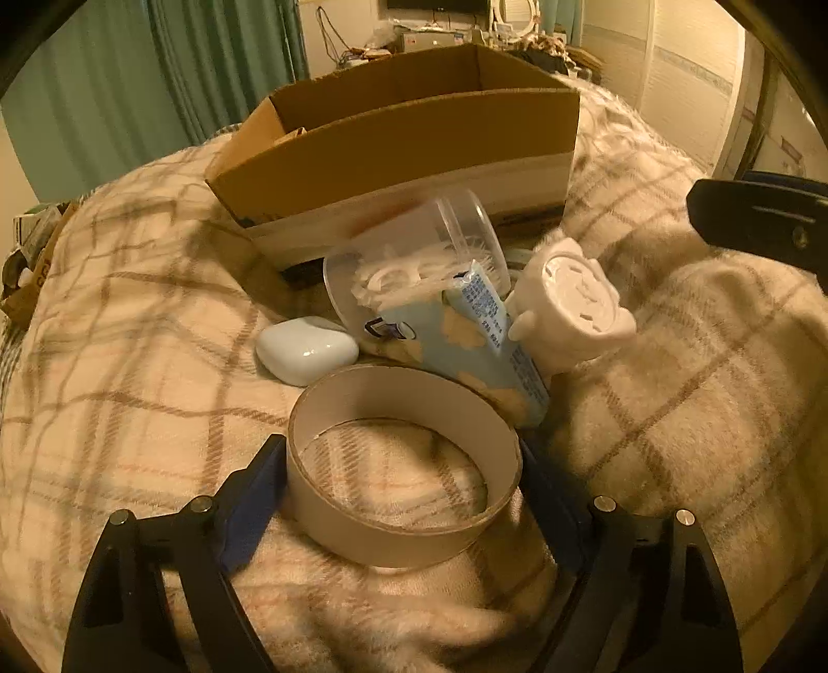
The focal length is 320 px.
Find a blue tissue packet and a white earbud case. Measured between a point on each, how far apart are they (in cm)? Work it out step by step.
Blue tissue packet: pixel (466, 341), depth ≈ 11.2 cm
White earbud case: pixel (306, 349), depth ≈ 15.3 cm
Gap across the image ≈ 7.0 cm
Depth gap = 15.3 - 11.2 = 4.1 cm
Total distance = sqrt(gap across the image^2 + depth gap^2) = sqrt(7.0^2 + 4.1^2) = 8.1 cm
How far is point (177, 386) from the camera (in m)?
0.112
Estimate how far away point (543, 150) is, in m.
0.146
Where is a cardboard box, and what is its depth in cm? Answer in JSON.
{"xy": [404, 139], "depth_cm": 13.5}
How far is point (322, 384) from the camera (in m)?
0.119
